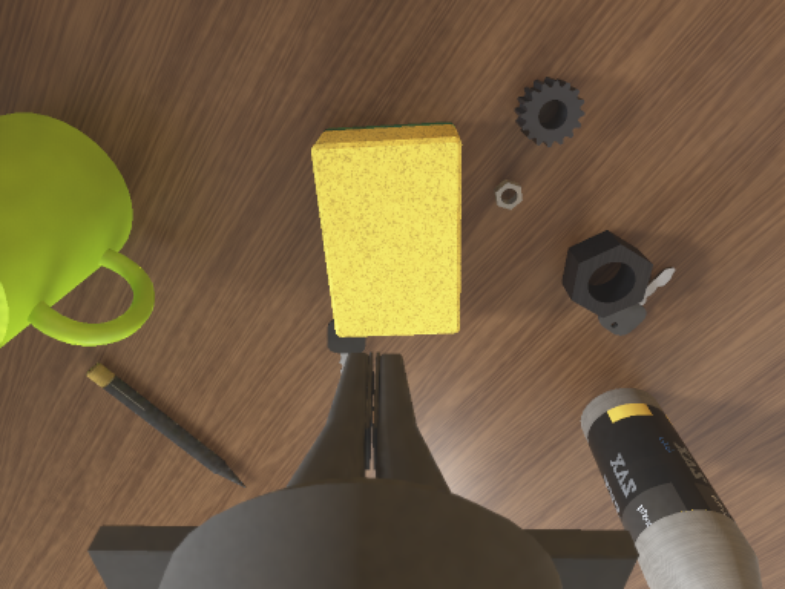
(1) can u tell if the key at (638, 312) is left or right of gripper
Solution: right
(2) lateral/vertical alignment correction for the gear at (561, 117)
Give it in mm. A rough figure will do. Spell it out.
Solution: eighty-five millimetres right and fifty millimetres up
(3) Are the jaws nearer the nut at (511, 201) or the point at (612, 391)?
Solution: the nut at (511, 201)
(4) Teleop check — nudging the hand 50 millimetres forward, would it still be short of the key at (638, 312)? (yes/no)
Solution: yes
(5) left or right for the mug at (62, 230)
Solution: left
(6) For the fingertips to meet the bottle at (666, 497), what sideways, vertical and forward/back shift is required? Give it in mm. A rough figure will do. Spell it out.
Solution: one hundred forty-five millimetres right, one hundred twenty millimetres down and forty-three millimetres forward
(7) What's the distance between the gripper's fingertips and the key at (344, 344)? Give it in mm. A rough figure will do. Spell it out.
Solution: one hundred fifty-seven millimetres
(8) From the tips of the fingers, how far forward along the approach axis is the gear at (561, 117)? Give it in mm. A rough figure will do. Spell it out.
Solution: one hundred twenty-four millimetres
